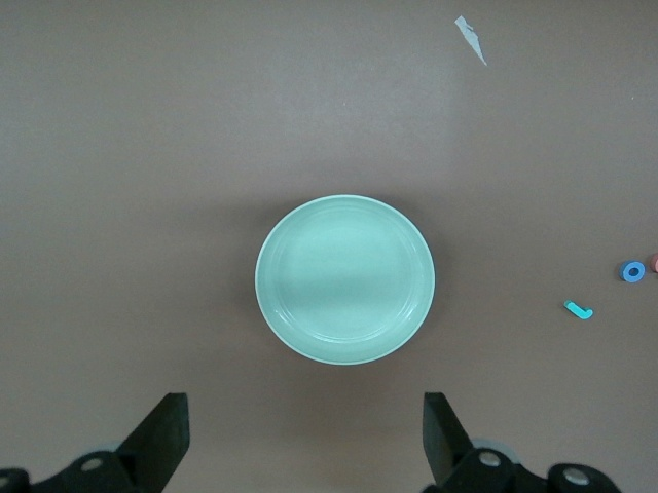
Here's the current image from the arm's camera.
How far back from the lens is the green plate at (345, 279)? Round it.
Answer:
The green plate at (345, 279) sits about 46 cm away.
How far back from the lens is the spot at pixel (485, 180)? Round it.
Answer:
The spot at pixel (485, 180) sits about 44 cm away.
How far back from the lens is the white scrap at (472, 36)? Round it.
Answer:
The white scrap at (472, 36) sits about 40 cm away.
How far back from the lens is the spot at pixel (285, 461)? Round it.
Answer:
The spot at pixel (285, 461) sits about 53 cm away.
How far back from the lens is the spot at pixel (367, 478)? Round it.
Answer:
The spot at pixel (367, 478) sits about 53 cm away.
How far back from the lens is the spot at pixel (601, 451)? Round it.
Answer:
The spot at pixel (601, 451) sits about 52 cm away.
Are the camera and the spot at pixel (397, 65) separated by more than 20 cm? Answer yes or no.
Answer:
yes
